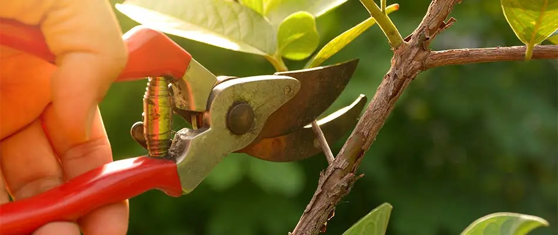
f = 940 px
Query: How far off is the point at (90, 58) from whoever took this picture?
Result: 33.7 centimetres
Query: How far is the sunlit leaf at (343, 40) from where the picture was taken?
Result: 41.4 centimetres
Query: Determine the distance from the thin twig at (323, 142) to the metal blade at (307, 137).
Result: 0.9 centimetres
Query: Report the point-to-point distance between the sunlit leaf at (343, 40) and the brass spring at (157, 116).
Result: 9.5 centimetres
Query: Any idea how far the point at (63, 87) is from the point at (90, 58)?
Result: 1.4 centimetres
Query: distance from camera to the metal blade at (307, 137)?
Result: 42.5 centimetres
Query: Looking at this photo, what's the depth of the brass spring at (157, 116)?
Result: 36.8 centimetres
